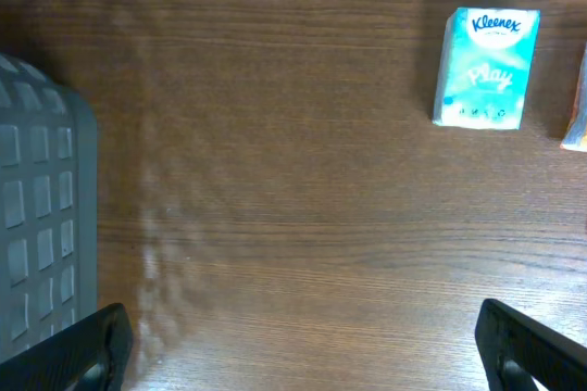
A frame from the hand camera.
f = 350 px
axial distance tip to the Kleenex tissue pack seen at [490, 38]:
178 mm
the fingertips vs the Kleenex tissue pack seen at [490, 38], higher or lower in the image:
Lower
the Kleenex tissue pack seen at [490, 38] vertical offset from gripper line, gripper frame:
64 mm up
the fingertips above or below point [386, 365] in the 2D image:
Above
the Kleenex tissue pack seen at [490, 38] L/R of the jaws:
Right
